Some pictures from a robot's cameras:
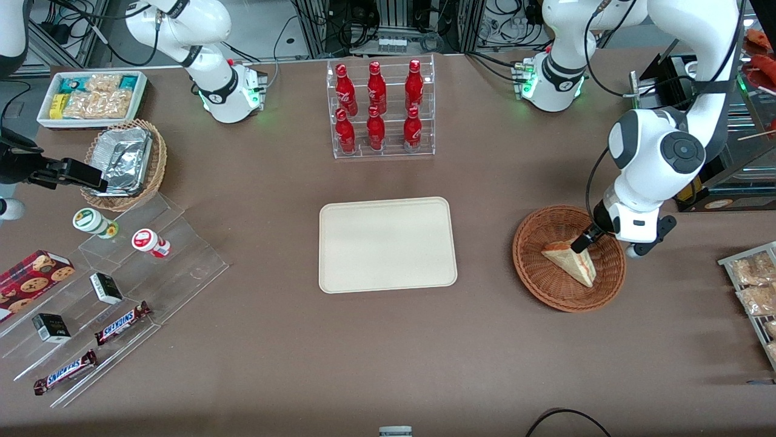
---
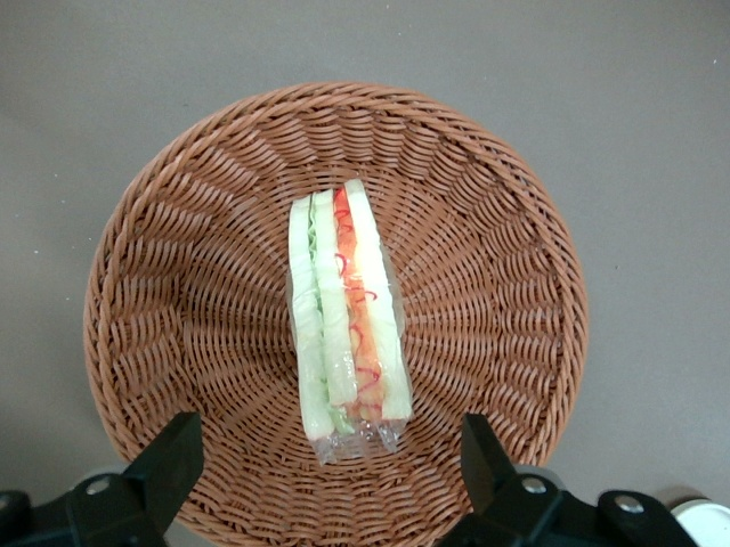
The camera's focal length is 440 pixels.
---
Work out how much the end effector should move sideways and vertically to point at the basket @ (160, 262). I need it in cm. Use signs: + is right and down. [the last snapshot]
(-11.5, -4.4)

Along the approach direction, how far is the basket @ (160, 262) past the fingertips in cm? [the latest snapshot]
11.7

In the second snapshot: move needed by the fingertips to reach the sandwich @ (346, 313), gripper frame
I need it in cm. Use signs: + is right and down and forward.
(+0.2, -2.8, +5.0)

